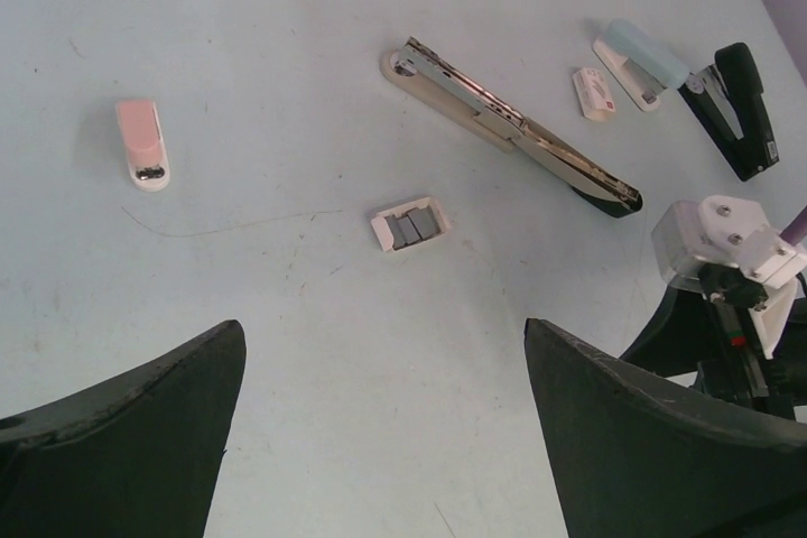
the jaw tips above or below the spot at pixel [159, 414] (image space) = above
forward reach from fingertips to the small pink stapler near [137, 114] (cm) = 21.7
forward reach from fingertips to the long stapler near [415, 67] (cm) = 34.6
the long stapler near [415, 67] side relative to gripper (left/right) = right
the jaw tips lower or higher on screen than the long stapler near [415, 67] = lower
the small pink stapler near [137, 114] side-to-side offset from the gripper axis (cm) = left by 17.5
